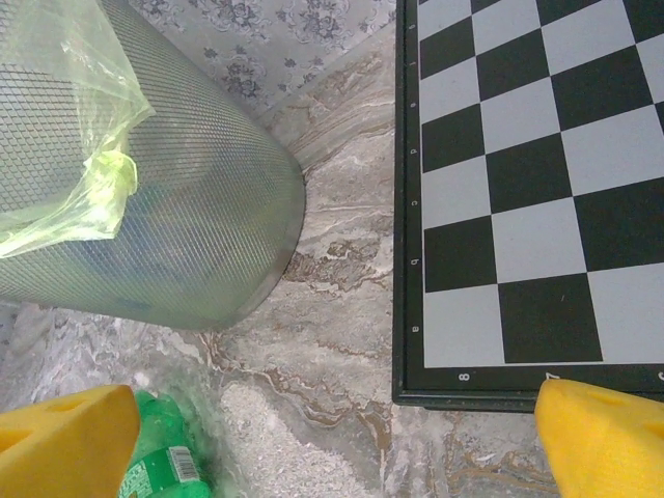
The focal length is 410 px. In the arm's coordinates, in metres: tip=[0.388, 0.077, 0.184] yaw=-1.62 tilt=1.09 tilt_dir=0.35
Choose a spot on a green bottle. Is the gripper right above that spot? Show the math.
Green bottle: at (164, 471)
Going straight down, the gripper lands at: (526, 441)
Offset right in the picture ≈ -0.239 m
Offset up in the picture ≈ -0.010 m
Picture right, in the arm's axes = (cos(yaw), sin(yaw)) = (cos(-1.62), sin(-1.62)) = (-0.049, -0.999)
Picture up, in the arm's axes = (-sin(yaw), cos(yaw)) = (0.999, -0.049)
Move = offset right * picture right + offset up * picture up = -0.239 * (-0.049, -0.999) + (-0.010) * (0.999, -0.049) = (0.002, 0.239) m
Goal = tip + move = (0.388, 0.077) + (0.002, 0.239) = (0.390, 0.316) m
Length of the move = sqrt(0.002^2 + 0.239^2) = 0.239 m
Lined up (within 0.02 m)? 0.239 >= 0.02, so no
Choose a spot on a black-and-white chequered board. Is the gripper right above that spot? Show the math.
Black-and-white chequered board: at (537, 95)
Going straight down, the gripper lands at: (526, 441)
Offset right in the picture ≈ 0.060 m
Offset up in the picture ≈ 0.172 m
Picture right, in the arm's axes = (cos(yaw), sin(yaw)) = (cos(-1.62), sin(-1.62)) = (-0.049, -0.999)
Picture up, in the arm's axes = (-sin(yaw), cos(yaw)) = (0.999, -0.049)
Move = offset right * picture right + offset up * picture up = 0.060 * (-0.049, -0.999) + 0.172 * (0.999, -0.049) = (0.169, -0.068) m
Goal = tip + move = (0.388, 0.077) + (0.169, -0.068) = (0.557, 0.009) m
Length of the move = sqrt(0.169^2 + (-0.068)^2) = 0.182 m
Lined up (within 0.02 m)? 0.182 >= 0.02, so no
